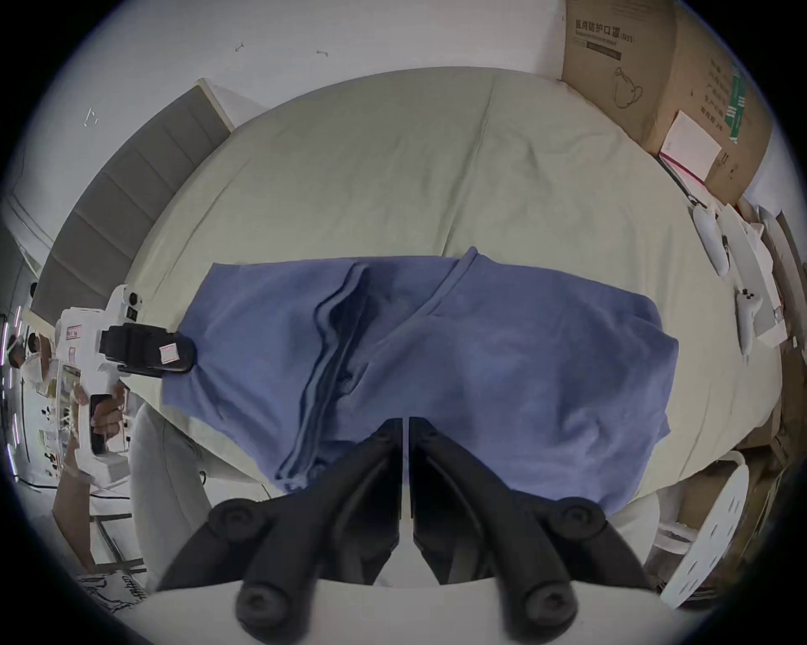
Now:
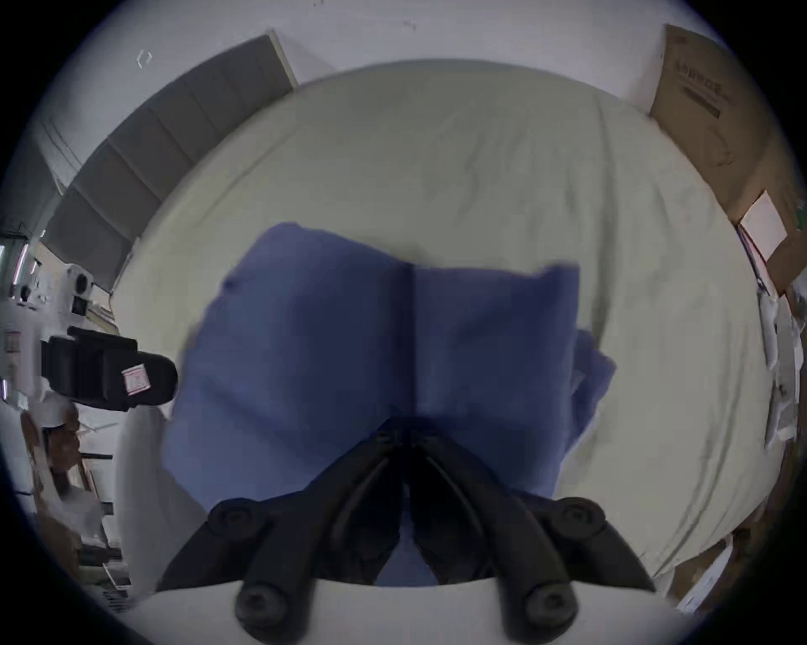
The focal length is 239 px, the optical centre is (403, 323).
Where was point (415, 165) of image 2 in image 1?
[320, 199]
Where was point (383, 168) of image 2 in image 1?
[299, 207]
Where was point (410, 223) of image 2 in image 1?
[315, 244]
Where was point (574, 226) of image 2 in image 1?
[432, 211]
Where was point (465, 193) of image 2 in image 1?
[352, 212]
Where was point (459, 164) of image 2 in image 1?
[350, 190]
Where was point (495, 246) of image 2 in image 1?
[368, 244]
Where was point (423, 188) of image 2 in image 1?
[324, 216]
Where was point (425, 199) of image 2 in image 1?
[325, 224]
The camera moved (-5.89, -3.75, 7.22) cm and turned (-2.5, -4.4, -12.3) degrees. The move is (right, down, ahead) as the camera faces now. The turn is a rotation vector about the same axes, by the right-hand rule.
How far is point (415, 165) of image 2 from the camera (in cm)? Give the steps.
Same point in image 1: (320, 199)
Lens distortion: too large to triangulate
Depth by eye ~ 19.1 cm
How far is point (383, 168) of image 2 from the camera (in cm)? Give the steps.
Same point in image 1: (299, 207)
Lens distortion: too large to triangulate
Depth by eye ~ 19.6 cm
